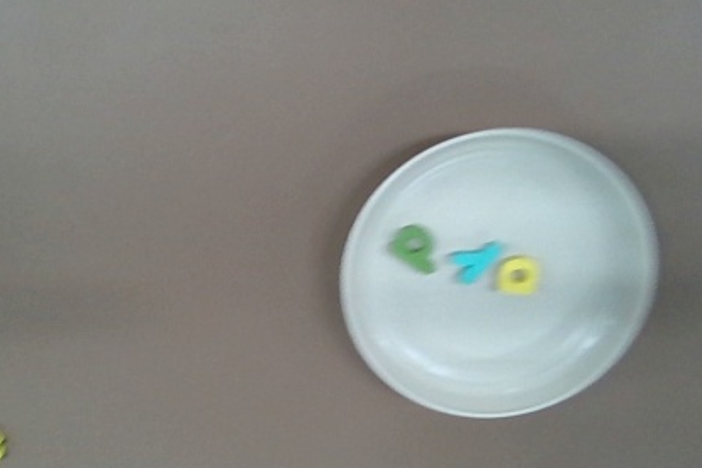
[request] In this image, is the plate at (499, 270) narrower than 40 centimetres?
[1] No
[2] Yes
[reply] 2
